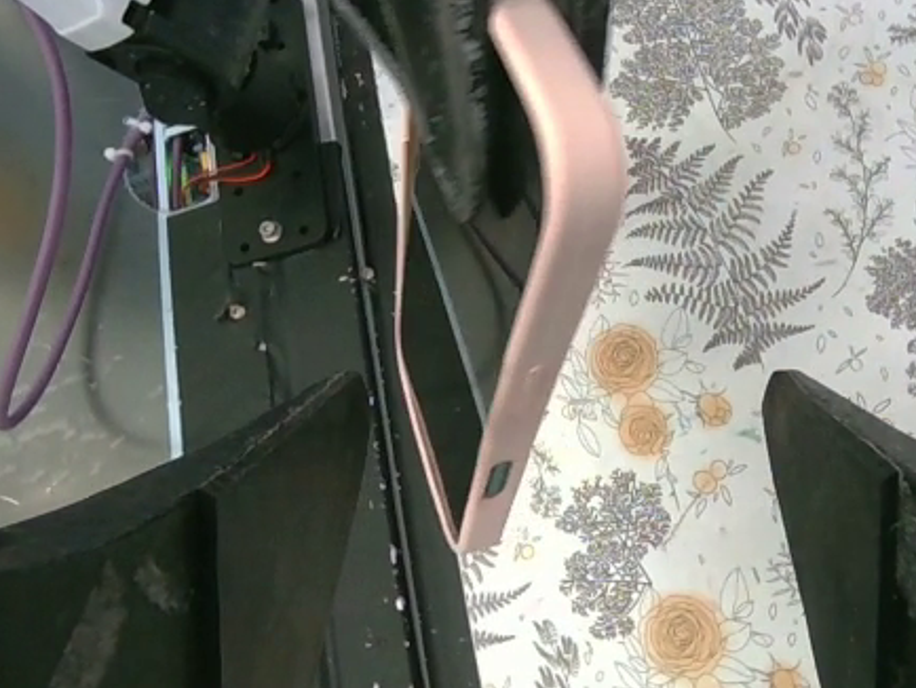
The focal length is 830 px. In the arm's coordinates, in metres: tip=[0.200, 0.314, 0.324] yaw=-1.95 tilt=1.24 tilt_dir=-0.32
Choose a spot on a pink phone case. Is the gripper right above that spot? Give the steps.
Pink phone case: pixel (577, 136)
Going straight down, the gripper lands at: (559, 395)
Offset right in the picture ≈ 0.010 m
Offset up in the picture ≈ 0.023 m
Picture right, in the arm's axes = (cos(yaw), sin(yaw)) = (cos(-1.95), sin(-1.95)) = (-0.370, -0.929)
Picture up, in the arm's axes = (-sin(yaw), cos(yaw)) = (0.929, -0.370)
Move = offset right × picture right + offset up × picture up = 0.010 × (-0.370, -0.929) + 0.023 × (0.929, -0.370) = (0.018, -0.018) m
Goal = tip + move = (0.200, 0.314) + (0.018, -0.018) = (0.218, 0.296) m
Distance to move = √(0.018² + (-0.018)²) = 0.025 m
Lined up (within 0.02 m)? 0.025 ≥ 0.02, so no
